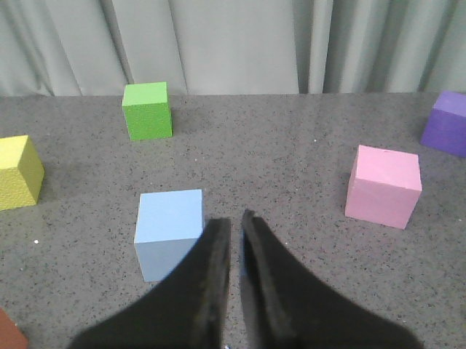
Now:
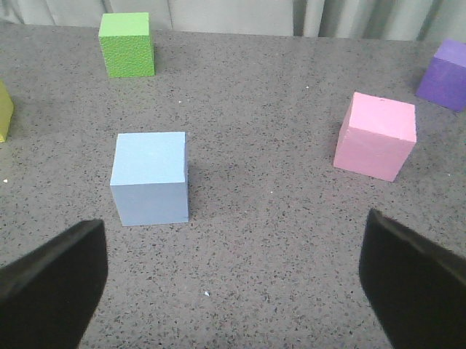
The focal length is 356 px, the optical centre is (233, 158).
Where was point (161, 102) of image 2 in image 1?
[178, 161]
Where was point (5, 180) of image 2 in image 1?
[36, 241]
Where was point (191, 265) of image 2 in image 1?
hidden
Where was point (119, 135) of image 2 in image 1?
[142, 195]
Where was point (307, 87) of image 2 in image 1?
[315, 140]
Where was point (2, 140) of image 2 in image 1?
[34, 203]
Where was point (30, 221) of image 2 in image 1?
[58, 279]
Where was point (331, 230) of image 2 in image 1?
[347, 280]
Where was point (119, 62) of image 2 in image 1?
[140, 126]
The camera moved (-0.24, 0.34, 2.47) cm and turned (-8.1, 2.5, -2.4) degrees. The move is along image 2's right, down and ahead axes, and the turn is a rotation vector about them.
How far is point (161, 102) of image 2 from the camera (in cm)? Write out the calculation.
Same point in image 1: (178, 161)
Lens distortion: small
With the camera's turn undone = (178, 161) rotated by (8.1, -2.5, 2.4) degrees = (162, 108)
Shift in y = 108 - 102 = 6 px, too small to triangulate
Estimated depth: about 45.5 cm
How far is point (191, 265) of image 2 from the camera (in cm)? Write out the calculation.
Same point in image 1: hidden, so can't triangulate
Estimated depth: about 30.5 cm
